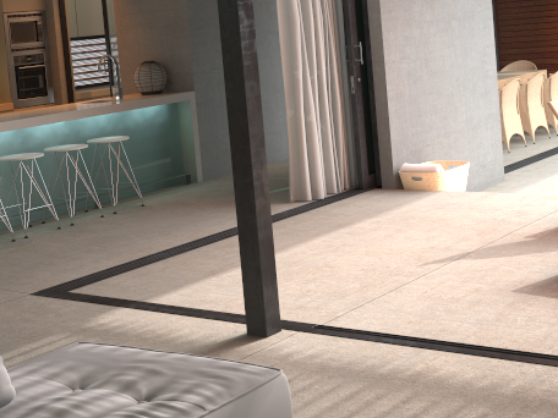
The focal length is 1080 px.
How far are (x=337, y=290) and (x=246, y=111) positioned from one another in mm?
1487

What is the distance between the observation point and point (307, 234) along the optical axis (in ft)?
25.8

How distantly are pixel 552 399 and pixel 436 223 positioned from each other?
11.9 feet

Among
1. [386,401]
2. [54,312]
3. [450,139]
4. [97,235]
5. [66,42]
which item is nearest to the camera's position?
[386,401]

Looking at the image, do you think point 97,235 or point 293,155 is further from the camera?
point 293,155

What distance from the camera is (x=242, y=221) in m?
5.30

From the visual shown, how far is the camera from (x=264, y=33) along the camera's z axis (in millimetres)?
11456

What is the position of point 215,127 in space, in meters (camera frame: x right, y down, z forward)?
(-0.63, -0.82, 10.85)

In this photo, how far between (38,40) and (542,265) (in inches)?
272

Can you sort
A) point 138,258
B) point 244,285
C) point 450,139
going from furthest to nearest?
point 450,139 > point 138,258 > point 244,285

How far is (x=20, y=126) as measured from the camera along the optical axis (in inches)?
346

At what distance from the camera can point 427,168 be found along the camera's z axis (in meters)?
9.27

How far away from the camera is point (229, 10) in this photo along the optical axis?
510cm

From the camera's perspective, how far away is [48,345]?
5488mm

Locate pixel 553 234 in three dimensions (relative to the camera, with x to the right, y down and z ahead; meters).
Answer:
(1.78, 0.15, 7.24)

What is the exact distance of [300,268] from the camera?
682 cm

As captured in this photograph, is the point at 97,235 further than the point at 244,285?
Yes

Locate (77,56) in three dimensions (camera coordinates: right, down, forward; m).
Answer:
(-2.47, -1.86, 13.04)

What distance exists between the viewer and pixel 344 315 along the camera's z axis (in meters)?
5.70

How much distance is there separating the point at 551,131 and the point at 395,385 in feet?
35.4

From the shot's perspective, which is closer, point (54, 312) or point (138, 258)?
point (54, 312)

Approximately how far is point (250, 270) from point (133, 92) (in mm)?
6062

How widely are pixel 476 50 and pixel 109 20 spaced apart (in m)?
4.01
